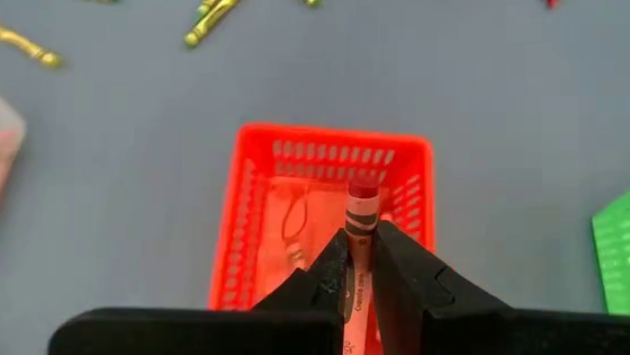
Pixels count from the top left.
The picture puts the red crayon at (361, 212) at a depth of ten centimetres.
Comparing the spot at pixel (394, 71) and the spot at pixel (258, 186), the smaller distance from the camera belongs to the spot at pixel (258, 186).
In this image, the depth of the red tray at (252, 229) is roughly twenty-three centimetres.
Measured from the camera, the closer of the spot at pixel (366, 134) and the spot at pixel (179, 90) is the spot at pixel (366, 134).
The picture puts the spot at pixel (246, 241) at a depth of twenty-two centimetres.
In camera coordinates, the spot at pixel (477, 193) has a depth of twenty-six centimetres.
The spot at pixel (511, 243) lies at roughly twenty-five centimetres from the camera.
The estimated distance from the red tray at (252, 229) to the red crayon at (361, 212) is fourteen centimetres.
